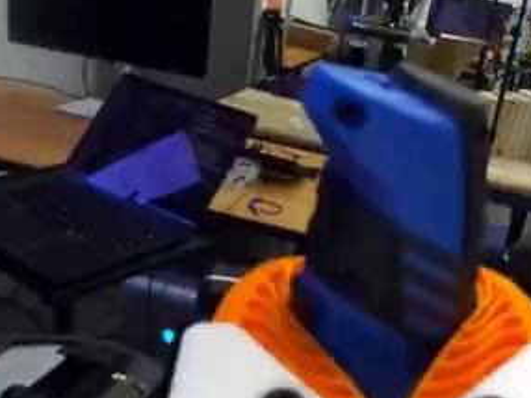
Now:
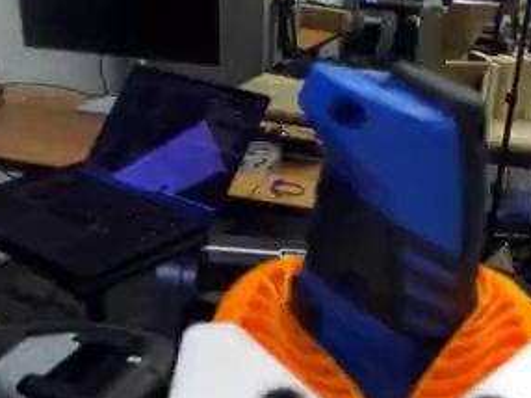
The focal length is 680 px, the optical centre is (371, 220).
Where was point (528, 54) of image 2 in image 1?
[509, 93]
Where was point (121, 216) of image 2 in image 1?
[97, 223]
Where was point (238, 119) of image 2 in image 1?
[222, 135]
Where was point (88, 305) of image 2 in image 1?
[55, 311]
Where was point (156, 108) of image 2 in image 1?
[141, 117]
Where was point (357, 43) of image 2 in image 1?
hidden
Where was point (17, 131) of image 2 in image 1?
out of view
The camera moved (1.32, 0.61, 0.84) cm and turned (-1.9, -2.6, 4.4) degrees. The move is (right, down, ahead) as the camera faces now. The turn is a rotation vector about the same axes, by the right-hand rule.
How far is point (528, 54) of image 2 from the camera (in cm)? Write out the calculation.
In image 1: (509, 93)
Lens distortion: small
Corrected for the turn = (509, 93) rotated by (1.9, 2.6, -4.4) degrees = (531, 57)
Parallax in x = 531 - 528 = 3 px, too small to triangulate
Depth by eye: about 237.7 cm
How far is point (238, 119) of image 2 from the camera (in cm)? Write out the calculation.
In image 1: (222, 135)
Lens distortion: small
Corrected for the turn = (222, 135) rotated by (1.9, 2.6, -4.4) degrees = (247, 123)
Parallax in x = 247 - 238 = 9 px, too small to triangulate
Depth by eye: about 103.8 cm
